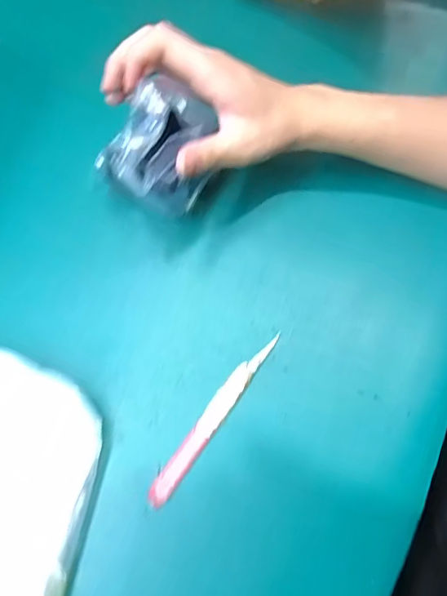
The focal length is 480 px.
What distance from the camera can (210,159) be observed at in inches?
12.44

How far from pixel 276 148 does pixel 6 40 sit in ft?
1.06

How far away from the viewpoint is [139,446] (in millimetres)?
348

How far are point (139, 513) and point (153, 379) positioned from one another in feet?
0.31

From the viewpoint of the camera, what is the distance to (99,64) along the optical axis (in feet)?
1.57

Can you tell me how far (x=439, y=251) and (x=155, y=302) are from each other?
23.7 cm

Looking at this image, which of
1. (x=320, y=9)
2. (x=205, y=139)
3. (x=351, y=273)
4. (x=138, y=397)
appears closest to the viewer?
(x=205, y=139)

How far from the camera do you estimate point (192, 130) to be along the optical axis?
322 millimetres

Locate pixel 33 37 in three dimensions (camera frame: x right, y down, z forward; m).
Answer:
(-0.191, -0.261, 0.481)

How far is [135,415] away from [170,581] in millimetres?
113

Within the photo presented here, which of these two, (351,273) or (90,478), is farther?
(351,273)

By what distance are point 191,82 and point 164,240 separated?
0.12 meters

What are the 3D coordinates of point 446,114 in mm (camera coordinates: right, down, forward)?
(166, -136, 355)

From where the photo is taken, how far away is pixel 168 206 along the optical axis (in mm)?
396

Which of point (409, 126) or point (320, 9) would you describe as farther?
point (320, 9)

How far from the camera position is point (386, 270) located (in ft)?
1.29

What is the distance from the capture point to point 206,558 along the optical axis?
0.33 metres

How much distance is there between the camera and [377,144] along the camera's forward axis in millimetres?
365

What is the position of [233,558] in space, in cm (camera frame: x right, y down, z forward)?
(0.7, 18.0, 33.0)

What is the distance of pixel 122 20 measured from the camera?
1.579ft

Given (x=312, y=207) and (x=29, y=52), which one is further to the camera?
(x=29, y=52)

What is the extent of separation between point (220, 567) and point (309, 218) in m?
0.27

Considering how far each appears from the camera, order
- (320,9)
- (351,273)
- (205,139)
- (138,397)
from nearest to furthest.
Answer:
(205,139) → (138,397) → (351,273) → (320,9)
